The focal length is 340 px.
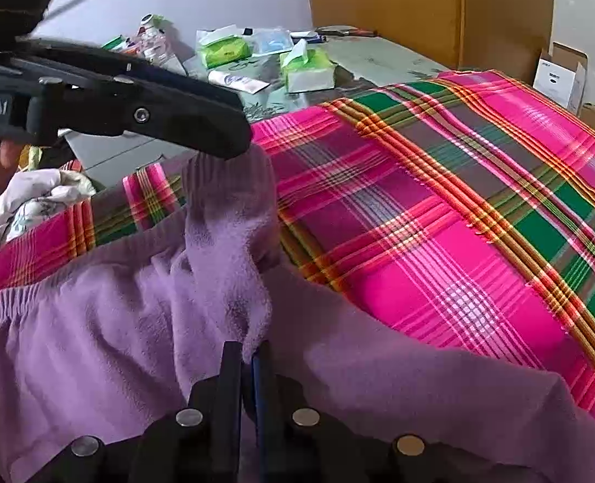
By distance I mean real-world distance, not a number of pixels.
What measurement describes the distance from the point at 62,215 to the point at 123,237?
0.386 ft

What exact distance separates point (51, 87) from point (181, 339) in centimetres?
12.6

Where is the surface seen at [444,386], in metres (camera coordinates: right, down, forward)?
(0.070, 0.064, 0.134)

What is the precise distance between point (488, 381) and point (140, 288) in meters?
0.201

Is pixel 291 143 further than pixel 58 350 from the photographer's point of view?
Yes

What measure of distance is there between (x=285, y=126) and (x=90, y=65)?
0.206m

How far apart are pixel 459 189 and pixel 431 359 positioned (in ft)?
0.487

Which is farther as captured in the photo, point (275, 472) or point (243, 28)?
point (243, 28)

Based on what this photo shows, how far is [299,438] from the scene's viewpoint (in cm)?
7.3

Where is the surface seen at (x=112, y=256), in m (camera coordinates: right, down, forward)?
(-0.128, 0.009, 0.209)

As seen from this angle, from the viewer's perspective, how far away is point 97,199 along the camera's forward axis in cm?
27.5

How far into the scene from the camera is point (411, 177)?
248 millimetres

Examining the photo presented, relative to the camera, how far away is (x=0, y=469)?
10.6cm

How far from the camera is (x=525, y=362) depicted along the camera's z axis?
0.487 ft

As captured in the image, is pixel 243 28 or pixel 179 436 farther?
pixel 243 28

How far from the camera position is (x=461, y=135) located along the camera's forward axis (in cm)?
28.4

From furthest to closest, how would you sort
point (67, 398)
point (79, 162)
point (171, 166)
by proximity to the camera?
1. point (79, 162)
2. point (171, 166)
3. point (67, 398)

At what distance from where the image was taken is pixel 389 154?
0.268m

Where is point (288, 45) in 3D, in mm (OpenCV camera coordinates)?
(-6, -564, 852)

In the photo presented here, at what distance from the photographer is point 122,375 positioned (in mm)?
140

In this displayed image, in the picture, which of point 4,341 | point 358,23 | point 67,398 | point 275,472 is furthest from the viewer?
point 358,23

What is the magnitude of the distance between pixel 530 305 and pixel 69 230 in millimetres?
364

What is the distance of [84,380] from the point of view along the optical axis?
0.464ft
